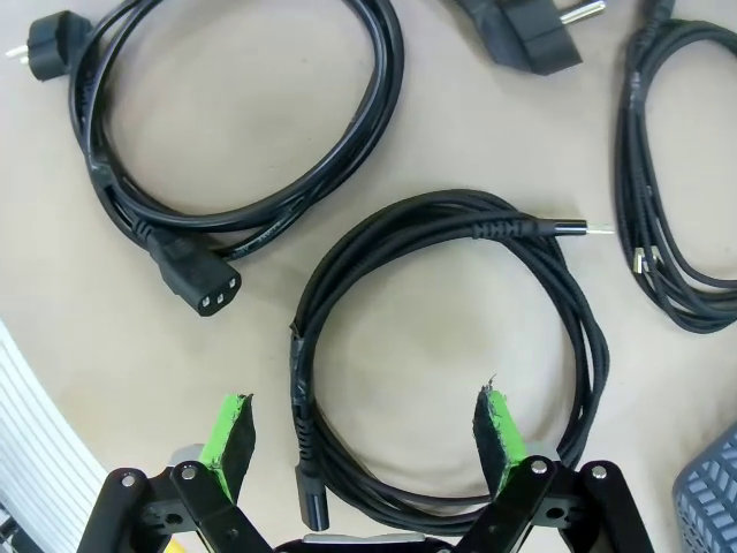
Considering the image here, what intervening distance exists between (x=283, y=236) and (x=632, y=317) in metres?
0.175

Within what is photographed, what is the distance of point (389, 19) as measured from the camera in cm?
15.0

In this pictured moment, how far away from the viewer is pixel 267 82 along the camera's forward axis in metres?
0.167

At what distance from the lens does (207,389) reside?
20.1 cm

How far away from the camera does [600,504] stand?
0.076m

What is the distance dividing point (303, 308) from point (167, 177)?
0.091 meters

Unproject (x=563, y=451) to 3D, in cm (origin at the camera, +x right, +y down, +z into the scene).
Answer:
(9.5, 8.1, 17.7)

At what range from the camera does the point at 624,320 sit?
18.1cm

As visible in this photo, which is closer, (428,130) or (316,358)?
(428,130)

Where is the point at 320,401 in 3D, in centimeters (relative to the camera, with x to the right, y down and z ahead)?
(-2.3, 5.7, 19.8)

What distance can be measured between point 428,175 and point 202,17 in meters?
0.135

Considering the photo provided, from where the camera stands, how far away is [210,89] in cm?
16.9

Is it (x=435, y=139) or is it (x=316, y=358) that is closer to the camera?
(x=435, y=139)

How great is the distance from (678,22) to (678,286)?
138 mm

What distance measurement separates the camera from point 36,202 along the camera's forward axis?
18.5 centimetres

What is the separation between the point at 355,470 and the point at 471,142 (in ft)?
0.539

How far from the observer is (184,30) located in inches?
6.40

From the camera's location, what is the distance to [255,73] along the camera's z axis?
16.7cm

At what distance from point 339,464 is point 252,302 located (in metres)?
0.090

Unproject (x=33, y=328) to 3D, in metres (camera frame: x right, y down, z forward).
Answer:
(-0.212, 0.028, 0.203)

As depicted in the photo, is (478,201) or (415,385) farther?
(415,385)
